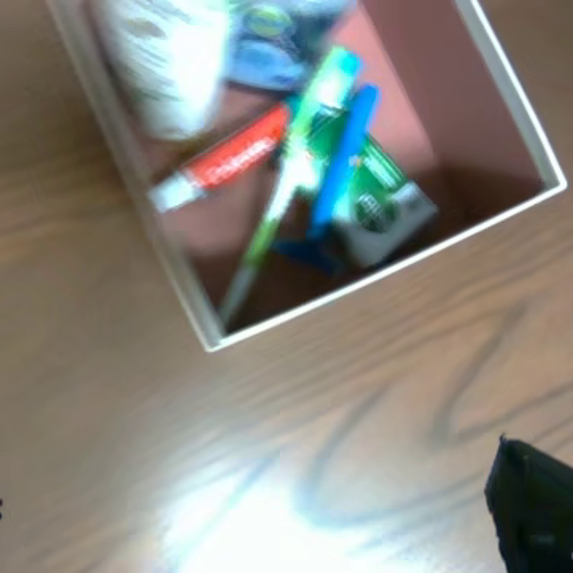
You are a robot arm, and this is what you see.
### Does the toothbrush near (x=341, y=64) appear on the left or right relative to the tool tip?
Right, judging by the image.

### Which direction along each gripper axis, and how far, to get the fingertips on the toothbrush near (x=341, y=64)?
You'd move 61 millimeters to the right, 57 millimeters up and 247 millimeters forward.

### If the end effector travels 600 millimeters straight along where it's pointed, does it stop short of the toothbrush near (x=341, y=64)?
no

